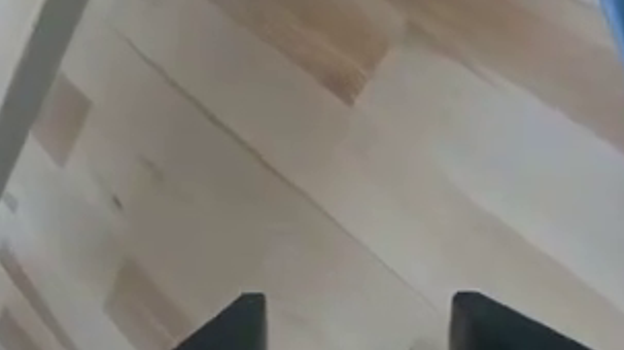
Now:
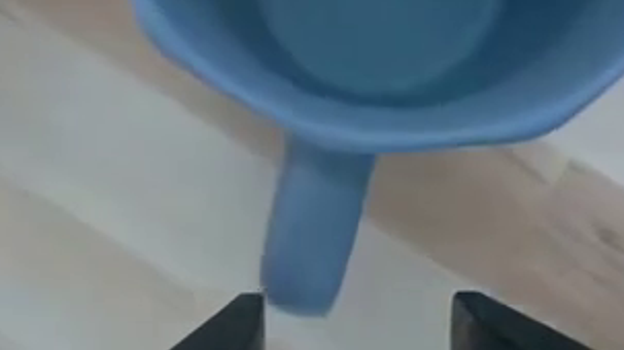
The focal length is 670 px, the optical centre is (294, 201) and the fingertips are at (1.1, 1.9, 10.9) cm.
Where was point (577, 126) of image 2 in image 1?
out of view
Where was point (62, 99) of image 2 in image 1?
[514, 139]
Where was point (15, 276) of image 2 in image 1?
[458, 267]
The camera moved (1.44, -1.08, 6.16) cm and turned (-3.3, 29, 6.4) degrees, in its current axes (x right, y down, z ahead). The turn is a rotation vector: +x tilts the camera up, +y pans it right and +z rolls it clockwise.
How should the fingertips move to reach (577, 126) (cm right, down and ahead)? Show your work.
Same point in image 1: out of view, so can't triangulate
Estimated depth: about 17.7 cm
Right of the camera = (x - centre x) * depth / focal length = (577 - 294) * 17.7 / 670 = 7.5 cm
Down from the camera = (y - centre y) * depth / focal length = (126 - 201) * 17.7 / 670 = -2.0 cm
Offset = (right, down, depth) - fingertips = (7.5, -2.0, 17.7) - (1.1, 1.9, 10.9) = (6.4, -3.9, 6.8) cm
Would the fingertips close on that exact spot? no
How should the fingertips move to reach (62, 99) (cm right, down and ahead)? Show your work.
Same point in image 1: (514, 139)
Lens distortion: small
Without the rotation = (514, 139) rotated by (3.3, -29, -6.4) degrees = (157, 97)
Parallax in x = 157 - 62 = 95 px
Pixels from centre = 157 - 294 = -137 px
Depth = (focal length * move right - pixels from centre * move ahead) / parallax = (670 * 1.44 - (-137) * 6.16) / 95 = (964.8 - (-843.92)) / 95 = 1808.72 / 95 = 19.0 cm
Right of the camera = (x - centre x) * depth / focal length = (62 - 294) * 19.0 / 670 = -6.6 cm
Down from the camera = (y - centre y) * depth / focal length = (99 - 201) * 19.0 / 670 = -2.9 cm
Offset = (right, down, depth) - fingertips = (-6.6, -2.9, 19.0) - (1.1, 1.9, 10.9) = (-7.7, -4.8, 8.1) cm
Would the fingertips close on that exact spot? no
